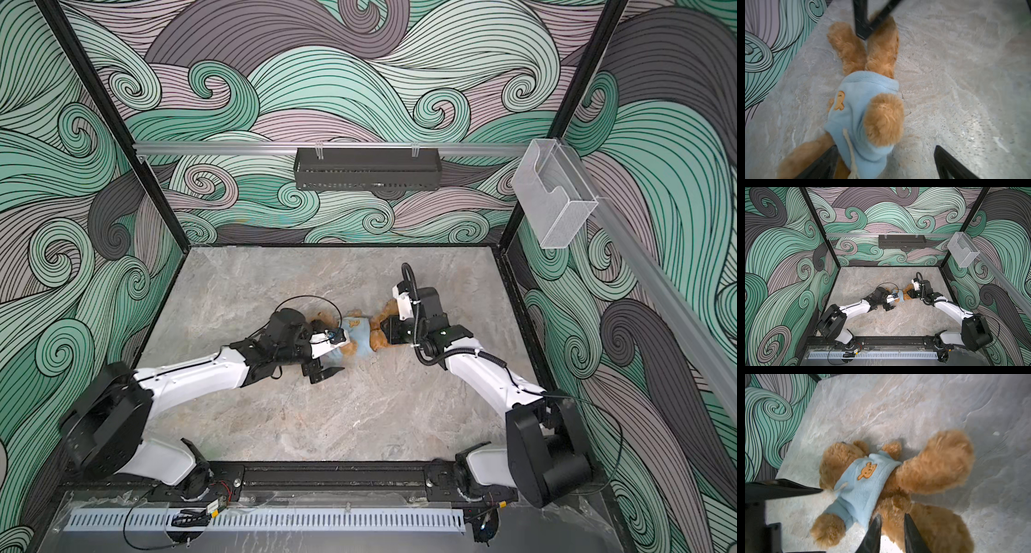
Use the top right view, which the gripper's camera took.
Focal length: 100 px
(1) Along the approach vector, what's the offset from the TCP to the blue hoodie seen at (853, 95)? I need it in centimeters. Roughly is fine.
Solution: ~6 cm
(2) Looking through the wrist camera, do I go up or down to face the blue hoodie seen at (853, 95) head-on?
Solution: up
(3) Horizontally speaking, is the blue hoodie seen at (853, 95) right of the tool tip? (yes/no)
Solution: no
